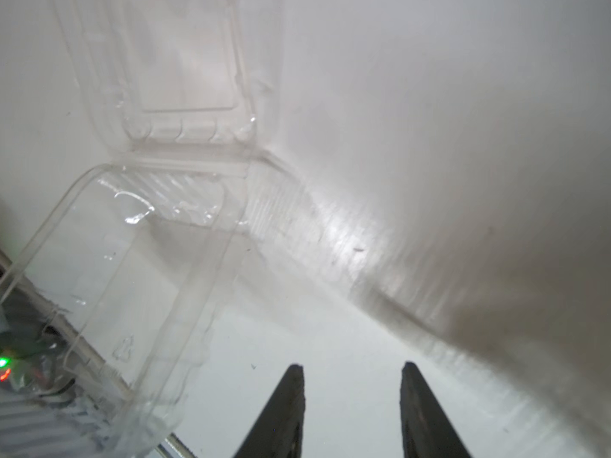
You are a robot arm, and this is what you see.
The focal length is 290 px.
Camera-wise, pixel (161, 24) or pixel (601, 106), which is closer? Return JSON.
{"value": "pixel (601, 106)"}

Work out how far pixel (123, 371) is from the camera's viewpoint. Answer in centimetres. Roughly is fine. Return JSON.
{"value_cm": 22}

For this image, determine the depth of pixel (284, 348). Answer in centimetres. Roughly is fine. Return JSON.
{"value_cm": 14}

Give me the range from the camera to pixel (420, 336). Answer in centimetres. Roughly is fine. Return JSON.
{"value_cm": 11}

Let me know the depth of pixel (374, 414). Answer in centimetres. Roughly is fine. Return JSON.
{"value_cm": 13}

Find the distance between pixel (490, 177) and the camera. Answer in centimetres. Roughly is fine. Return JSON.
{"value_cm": 8}

